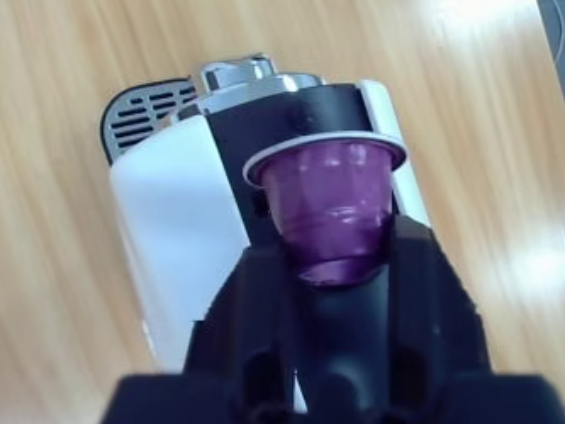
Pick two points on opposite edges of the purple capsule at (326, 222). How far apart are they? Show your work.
Real span ≈ 3.2 cm
Endpoints: (326, 139), (326, 287)
Span in pixels = 287 - 139 = 148 px
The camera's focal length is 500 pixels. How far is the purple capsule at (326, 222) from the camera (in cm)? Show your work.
Depth = focal length * real span / span in pixels = 500 * 3.2 / 148 = 10.8 cm
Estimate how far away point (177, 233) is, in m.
0.14
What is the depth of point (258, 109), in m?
0.14
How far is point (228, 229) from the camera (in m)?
0.14
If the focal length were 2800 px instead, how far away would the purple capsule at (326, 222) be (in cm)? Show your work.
Depth = focal length * real span / span in pixels = 2800 * 3.2 / 148 = 60.5 cm
